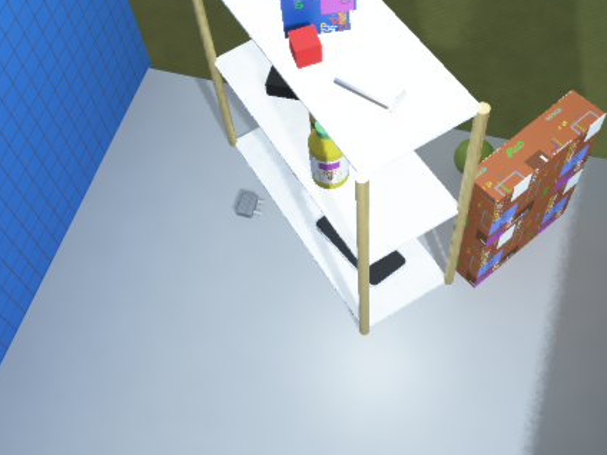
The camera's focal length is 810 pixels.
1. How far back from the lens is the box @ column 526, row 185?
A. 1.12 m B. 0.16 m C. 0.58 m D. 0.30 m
A
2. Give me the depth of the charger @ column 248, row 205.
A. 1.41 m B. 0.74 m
A
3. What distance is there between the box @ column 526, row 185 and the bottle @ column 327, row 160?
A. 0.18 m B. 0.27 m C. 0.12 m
B
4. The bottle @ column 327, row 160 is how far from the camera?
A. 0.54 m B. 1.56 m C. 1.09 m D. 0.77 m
C
